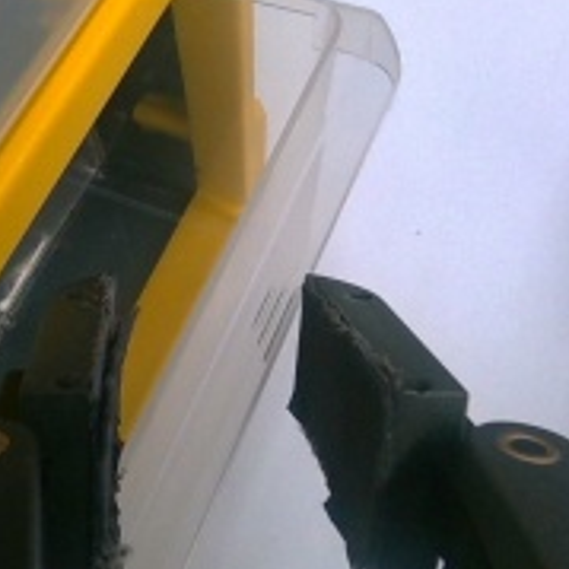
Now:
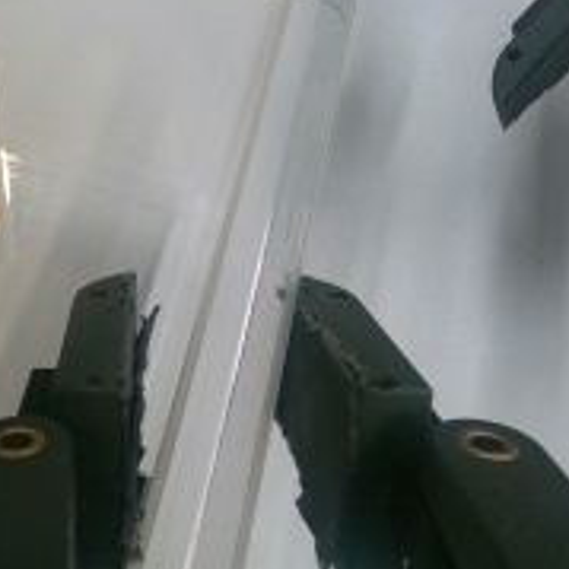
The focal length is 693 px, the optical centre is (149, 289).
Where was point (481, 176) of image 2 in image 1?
out of view
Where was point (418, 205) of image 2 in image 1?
out of view
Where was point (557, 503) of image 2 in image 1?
on the gripper
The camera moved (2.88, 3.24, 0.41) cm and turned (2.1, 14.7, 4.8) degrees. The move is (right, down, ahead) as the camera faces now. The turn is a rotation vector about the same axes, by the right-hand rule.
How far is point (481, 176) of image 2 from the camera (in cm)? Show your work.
Match in image 1: out of view, so can't triangulate
Estimated depth ≈ 23.3 cm
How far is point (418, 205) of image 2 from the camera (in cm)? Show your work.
Match in image 1: out of view, so can't triangulate
Estimated depth ≈ 22.6 cm
